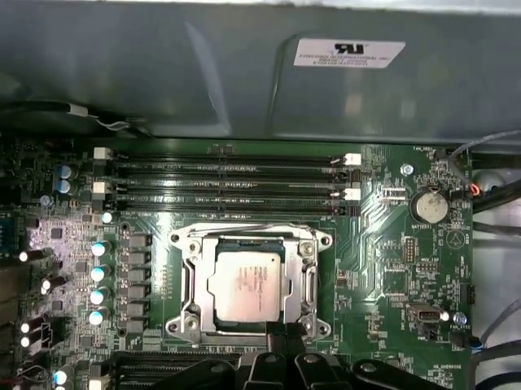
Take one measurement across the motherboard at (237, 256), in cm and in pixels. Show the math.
Physical span ~ 13.7 cm
Opposite edges: (237, 141), (237, 360)
Apparent span = 360 - 141 = 219 px
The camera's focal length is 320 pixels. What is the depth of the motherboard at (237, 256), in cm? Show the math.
Distance from the camera = focal length * physical span / apparent span = 320 * 13.7 / 219 = 20.0 cm
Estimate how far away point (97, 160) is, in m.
0.188
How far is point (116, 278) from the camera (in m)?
0.201
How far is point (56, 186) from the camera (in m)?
0.201
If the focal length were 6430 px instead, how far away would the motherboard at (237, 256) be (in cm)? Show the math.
Distance from the camera = focal length * physical span / apparent span = 6430 * 13.7 / 219 = 402.2 cm
